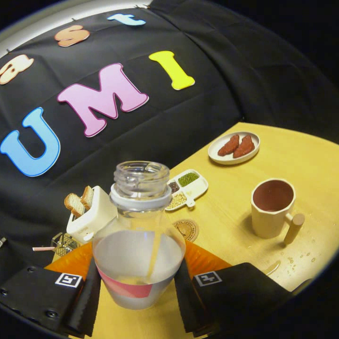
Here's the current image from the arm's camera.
Can you estimate how far pixel (70,125) is from the white toaster at pixel (91,214)? 47.7 cm.
Give the 3D distance separating pixel (120,251) and the round brown coaster at pixel (187,229). 30.1 cm.
Need depth of the white toaster at pixel (91,214) from the camera. 30.7 cm.
So how far away from us is the round brown coaster at pixel (187,229) in this picture? 34.5 cm.
Distance of the plate at pixel (234,146) from the lens? 55.7 cm.
Does pixel (143,237) lie farther from the camera than pixel (70,125)? True or false? False.
In terms of distance from the camera, does pixel (37,175) exceed pixel (120,251)? True or false? True.
How far away does pixel (49,176) sit from the point where this was shot? 53.9 cm.
